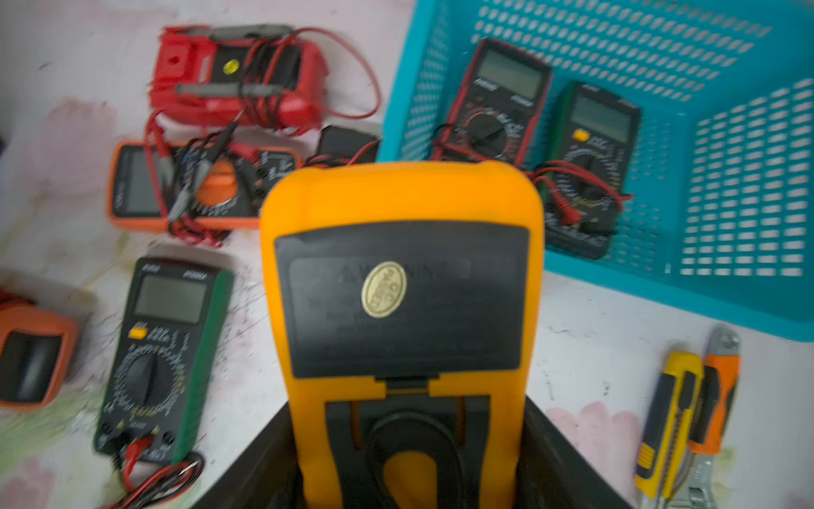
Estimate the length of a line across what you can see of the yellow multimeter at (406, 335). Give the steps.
True size: about 6.2 cm
Opposite edges: (274, 335), (533, 335)
Size in the image = 533 - 274 = 259 px
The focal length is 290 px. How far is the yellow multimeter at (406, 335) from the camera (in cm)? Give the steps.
Distance = focal length * true size / size in the image = 290 * 6.2 / 259 = 6.9 cm
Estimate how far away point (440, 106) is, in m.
0.321
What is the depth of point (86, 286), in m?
0.290
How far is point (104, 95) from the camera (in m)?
0.318
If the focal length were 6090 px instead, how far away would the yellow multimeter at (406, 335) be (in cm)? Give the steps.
Distance = focal length * true size / size in the image = 6090 * 6.2 / 259 = 145.8 cm
